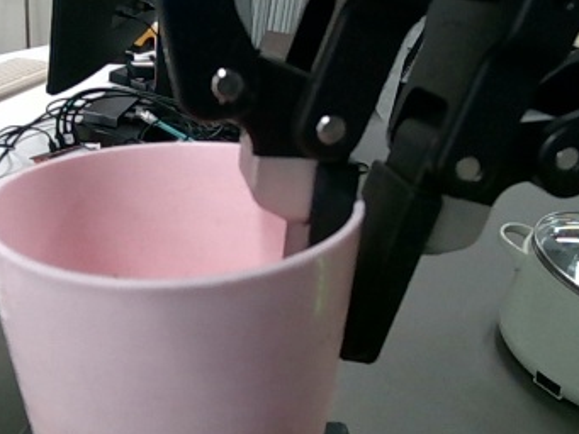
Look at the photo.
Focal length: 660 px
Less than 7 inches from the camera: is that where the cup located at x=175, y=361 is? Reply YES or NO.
YES.
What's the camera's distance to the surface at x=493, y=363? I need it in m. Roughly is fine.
0.77 meters.
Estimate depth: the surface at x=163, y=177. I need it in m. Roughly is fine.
0.15 meters.
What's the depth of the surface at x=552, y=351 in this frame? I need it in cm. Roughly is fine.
71 centimeters.
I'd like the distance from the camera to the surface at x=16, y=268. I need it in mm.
93 millimeters.
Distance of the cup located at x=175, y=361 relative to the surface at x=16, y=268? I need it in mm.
27 millimeters.
